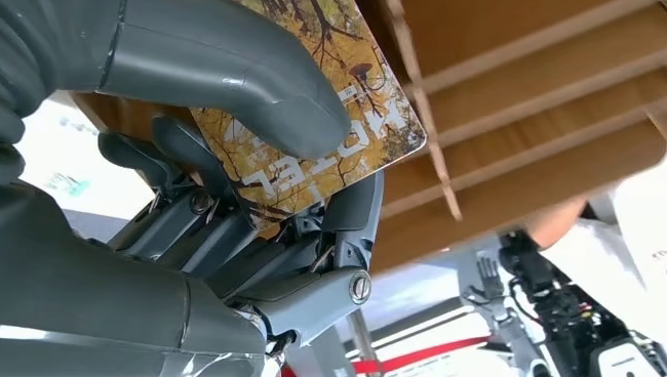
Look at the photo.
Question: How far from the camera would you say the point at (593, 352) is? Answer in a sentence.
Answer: From the lens, the point at (593, 352) is about 66.8 inches away.

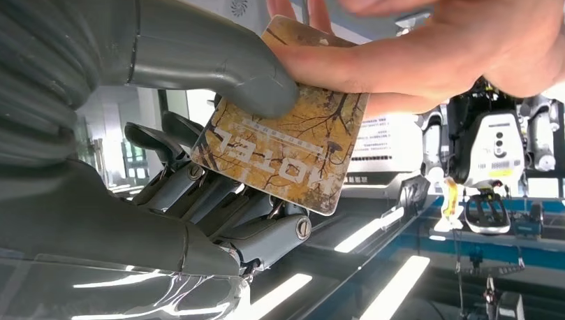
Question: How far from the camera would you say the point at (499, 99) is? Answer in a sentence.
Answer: From the lens, the point at (499, 99) is about 62.5 inches away.

